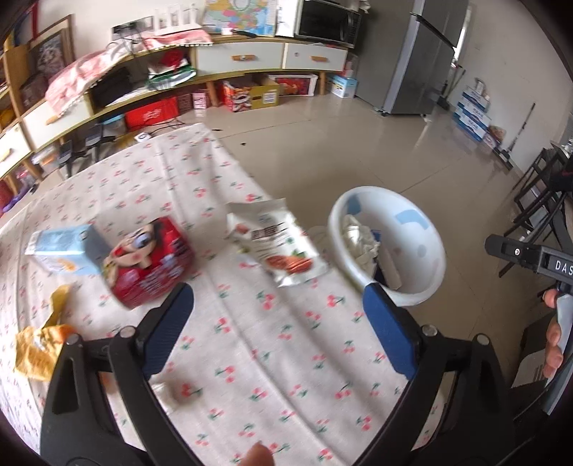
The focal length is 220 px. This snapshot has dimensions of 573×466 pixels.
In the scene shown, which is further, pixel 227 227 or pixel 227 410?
pixel 227 227

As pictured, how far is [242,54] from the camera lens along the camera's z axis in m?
0.852

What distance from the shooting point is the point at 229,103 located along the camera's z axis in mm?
1021

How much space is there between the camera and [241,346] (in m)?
0.163

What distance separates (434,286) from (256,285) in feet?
0.739

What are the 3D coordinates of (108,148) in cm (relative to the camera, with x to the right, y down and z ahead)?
(-83.1, -37.9, 80.3)

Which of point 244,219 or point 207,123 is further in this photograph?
point 207,123

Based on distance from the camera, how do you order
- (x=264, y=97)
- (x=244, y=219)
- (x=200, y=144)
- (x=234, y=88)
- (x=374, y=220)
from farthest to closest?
(x=264, y=97) → (x=234, y=88) → (x=374, y=220) → (x=200, y=144) → (x=244, y=219)

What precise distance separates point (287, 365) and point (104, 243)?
215 mm

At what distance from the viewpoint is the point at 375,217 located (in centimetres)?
35.7

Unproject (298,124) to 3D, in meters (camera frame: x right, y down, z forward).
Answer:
(0.108, -0.503, 1.017)

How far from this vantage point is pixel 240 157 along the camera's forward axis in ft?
2.651

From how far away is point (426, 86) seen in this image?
1.176 meters

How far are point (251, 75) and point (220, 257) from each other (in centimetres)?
135.8

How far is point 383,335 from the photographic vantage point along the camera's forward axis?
0.266 feet

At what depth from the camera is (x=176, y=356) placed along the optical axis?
150mm

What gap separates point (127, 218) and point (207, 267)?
128 mm

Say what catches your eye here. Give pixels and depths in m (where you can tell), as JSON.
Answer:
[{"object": "pale blue box", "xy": [62, 247]}, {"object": "cherry-print cloth", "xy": [250, 340], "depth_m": 0.167}, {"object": "crumpled yellow wrapper", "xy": [38, 343]}, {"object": "red carton", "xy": [150, 261], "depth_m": 0.156}, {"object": "white snack bag", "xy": [276, 243], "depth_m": 0.229}]
